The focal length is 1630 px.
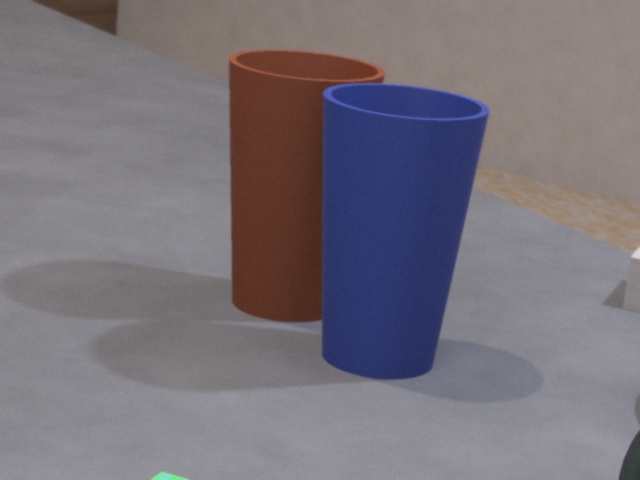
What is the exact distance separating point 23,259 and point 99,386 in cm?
15.6

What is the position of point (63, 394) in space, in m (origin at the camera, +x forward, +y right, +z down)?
(0.606, -0.096, 0.058)

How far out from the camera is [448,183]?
627mm

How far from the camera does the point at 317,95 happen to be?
66.9 centimetres

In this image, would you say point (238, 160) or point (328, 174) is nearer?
point (328, 174)

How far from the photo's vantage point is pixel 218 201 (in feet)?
2.904

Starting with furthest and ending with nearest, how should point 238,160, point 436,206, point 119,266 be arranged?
point 119,266 → point 238,160 → point 436,206

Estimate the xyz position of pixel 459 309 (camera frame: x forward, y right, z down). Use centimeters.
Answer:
(74.6, 6.4, 3.2)

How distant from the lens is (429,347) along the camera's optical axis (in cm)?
65.7

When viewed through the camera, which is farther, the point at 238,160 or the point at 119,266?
the point at 119,266

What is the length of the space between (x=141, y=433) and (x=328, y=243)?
0.387ft

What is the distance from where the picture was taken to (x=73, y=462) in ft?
1.804

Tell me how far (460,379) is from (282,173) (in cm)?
11.4

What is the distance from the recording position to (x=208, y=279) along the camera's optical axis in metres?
0.753

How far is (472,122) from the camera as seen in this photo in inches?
24.55

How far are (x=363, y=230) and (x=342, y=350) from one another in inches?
2.11

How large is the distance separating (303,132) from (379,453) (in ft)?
0.510

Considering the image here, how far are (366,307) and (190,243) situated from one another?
0.606ft

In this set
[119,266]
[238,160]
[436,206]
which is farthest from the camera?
[119,266]

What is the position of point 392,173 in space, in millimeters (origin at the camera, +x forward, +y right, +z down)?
(620, 28, -25)

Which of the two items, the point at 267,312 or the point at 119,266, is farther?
the point at 119,266

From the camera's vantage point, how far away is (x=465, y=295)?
767 millimetres

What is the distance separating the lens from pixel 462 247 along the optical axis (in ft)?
2.771
